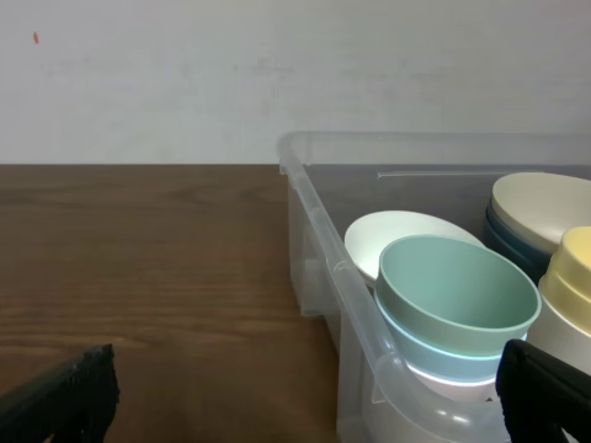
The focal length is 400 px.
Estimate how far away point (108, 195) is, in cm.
50.5
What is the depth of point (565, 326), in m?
0.23
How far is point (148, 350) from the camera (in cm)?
30.5
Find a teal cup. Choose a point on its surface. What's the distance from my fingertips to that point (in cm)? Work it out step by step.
Where the fingertips would meet: at (295, 363), depth ≈ 9.5 cm
Teal cup: at (457, 294), depth ≈ 23.0 cm
Forward = object depth − fingertip depth = 23.0 − 9.5 = 13.5 cm
Right of the fingertips ≈ 9.2 cm
Down from the fingertips ≈ 0.8 cm
Total distance = √(forward² + right² + down²) = √(13.5² + 9.2² + 0.8²) = 16.4 cm
